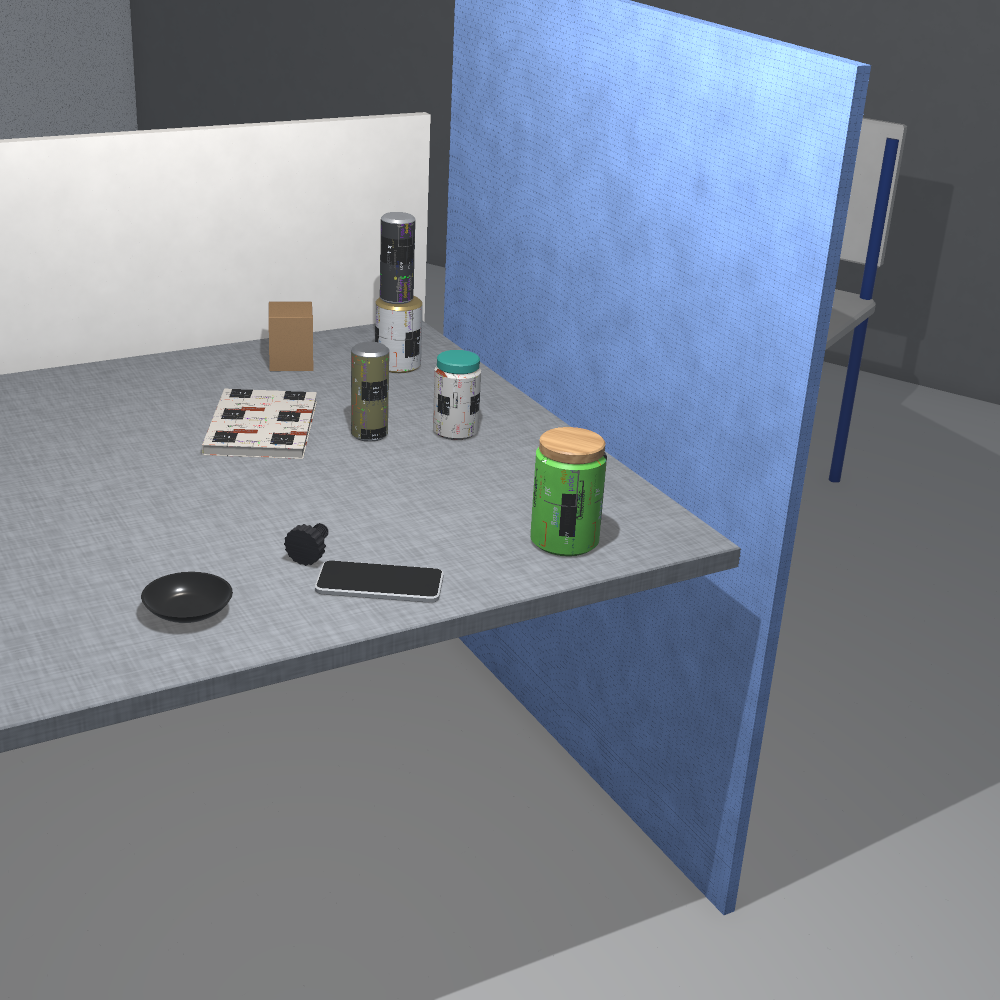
From where the picture was taken, the phone seen at (379, 581) is about 169 centimeters away.
The z-distance from the camera to the bowl seen at (187, 596) is 165 centimeters.
The spot at pixel (857, 185) has a depth from the camera of 320 centimeters.
Between the spot at pixel (17, 10) and the can seen at (397, 257), the more distant from the lens is the spot at pixel (17, 10).
The camera depth at the box seen at (290, 336) is 225 centimeters.
In camera coordinates, the spot at pixel (611, 464) has a depth of 203 centimeters.
Seen from the camera, the spot at pixel (270, 403) lies at a depth of 212 centimeters.
In camera coordinates, the spot at pixel (350, 207) has a depth of 238 centimeters.
